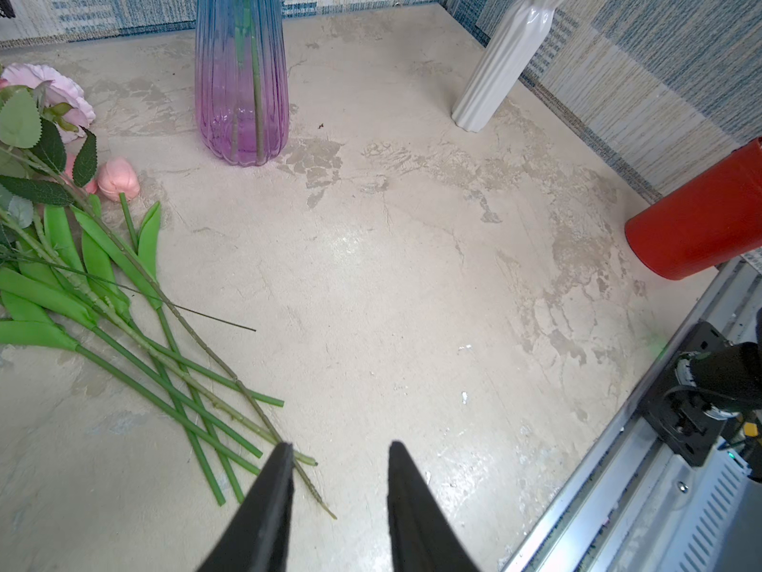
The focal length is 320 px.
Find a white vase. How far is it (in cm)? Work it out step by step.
Position in the image: (525, 25)
Endpoints: (486, 47), (522, 70)
Size in the image = √((522 − 486)² + (70 − 47)²) = 43 px
Real size ≈ 5.6 cm
Distance = focal length × real size ÷ size in the image = 320 × 5.6 ÷ 43 = 41.7 cm
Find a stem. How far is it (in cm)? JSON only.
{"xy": [83, 350], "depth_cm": 25.7}
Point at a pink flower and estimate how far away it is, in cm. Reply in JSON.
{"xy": [20, 74], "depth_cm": 29.7}
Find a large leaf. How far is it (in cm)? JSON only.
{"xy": [20, 117], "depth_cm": 26.8}
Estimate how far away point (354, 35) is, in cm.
57.9
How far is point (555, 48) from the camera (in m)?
0.624
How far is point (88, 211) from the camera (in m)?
0.275
